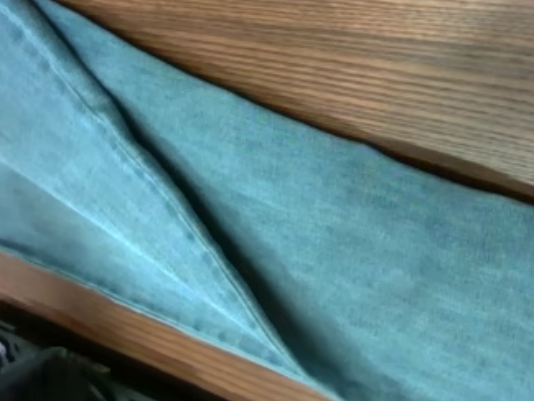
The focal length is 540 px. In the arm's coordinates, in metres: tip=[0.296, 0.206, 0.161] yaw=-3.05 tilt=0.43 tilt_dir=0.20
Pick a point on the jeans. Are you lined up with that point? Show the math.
Jeans: at (427, 297)
Where the gripper would land: (494, 101)
Gap right in the picture ≈ -0.019 m
Gap up in the picture ≈ -0.114 m
Picture right, in the arm's axes = (cos(yaw), sin(yaw)) = (cos(-3.05), sin(-3.05)) = (-0.996, -0.091)
Picture up, in the arm's axes = (-sin(yaw), cos(yaw)) = (0.091, -0.996)
Move = gap right × picture right + gap up × picture up = -0.019 × (-0.996, -0.091) + (-0.114) × (0.091, -0.996) = (0.009, 0.115) m
New position = tip + move = (0.296, 0.206) + (0.009, 0.115) = (0.305, 0.321) m
Length of the move = √(0.009² + 0.115²) = 0.115 m
Lined up (within 0.02 m)? 0.115 ≥ 0.02, so no
